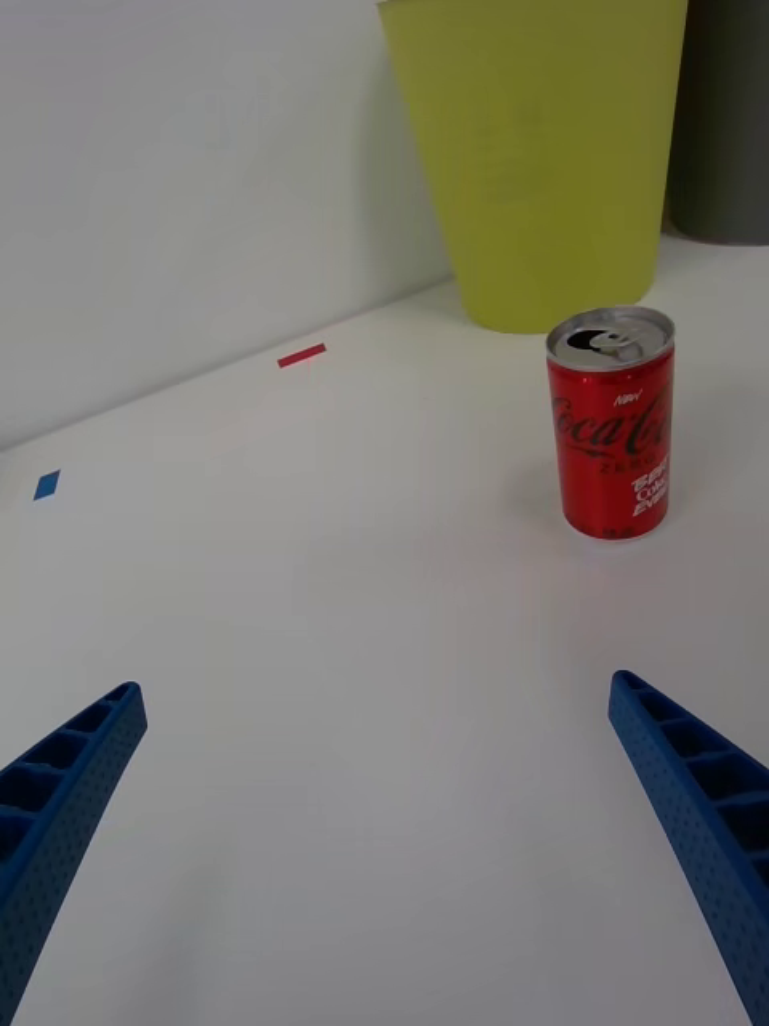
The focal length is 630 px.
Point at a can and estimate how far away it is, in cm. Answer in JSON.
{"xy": [612, 427], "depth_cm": 26.6}
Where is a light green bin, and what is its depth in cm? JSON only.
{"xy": [537, 162], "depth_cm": 40.0}
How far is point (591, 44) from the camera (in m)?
0.35
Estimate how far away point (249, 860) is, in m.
0.24
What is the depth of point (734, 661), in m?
0.24
